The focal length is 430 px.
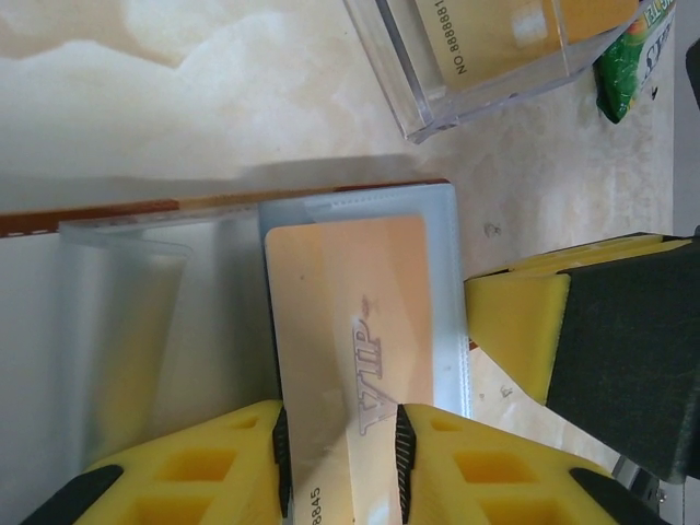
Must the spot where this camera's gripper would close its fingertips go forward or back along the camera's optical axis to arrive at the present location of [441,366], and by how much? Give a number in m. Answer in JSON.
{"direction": "forward", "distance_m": 0.032}

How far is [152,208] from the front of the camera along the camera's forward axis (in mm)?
84

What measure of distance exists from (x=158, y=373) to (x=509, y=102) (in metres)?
0.124

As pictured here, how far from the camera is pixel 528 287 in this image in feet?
0.376

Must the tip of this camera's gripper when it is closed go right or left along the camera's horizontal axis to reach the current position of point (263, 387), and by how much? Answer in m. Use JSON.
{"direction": "left", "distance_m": 0.020}

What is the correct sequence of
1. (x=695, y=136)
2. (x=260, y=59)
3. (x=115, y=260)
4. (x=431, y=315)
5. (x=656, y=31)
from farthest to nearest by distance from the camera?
(x=695, y=136) → (x=656, y=31) → (x=431, y=315) → (x=260, y=59) → (x=115, y=260)

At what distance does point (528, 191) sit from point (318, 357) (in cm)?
15.8

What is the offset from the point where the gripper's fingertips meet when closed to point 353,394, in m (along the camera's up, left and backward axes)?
(0.005, -0.002, -0.006)

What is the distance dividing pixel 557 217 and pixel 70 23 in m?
0.230

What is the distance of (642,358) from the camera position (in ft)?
0.335

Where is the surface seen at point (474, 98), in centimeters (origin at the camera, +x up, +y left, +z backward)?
(5.3, -4.2, -13.7)

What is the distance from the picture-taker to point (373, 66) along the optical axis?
126 mm

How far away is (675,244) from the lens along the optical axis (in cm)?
12.1

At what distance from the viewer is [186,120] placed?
8.8 centimetres

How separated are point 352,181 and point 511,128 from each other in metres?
0.107

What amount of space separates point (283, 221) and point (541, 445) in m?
0.064

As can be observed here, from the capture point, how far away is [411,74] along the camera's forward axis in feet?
0.451

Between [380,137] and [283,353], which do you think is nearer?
[283,353]

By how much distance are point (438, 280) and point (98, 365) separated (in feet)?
0.284

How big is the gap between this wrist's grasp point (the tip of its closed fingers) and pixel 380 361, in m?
0.018

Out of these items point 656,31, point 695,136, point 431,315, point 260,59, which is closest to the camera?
point 260,59

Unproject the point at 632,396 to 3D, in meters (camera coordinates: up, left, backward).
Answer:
(-0.032, -0.071, -0.104)

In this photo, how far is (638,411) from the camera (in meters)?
0.104

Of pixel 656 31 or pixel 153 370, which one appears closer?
pixel 153 370

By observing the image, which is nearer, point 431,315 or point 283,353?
point 283,353

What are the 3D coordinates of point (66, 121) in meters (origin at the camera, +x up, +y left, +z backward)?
(0.025, 0.047, -0.073)

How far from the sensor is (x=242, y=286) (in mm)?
98
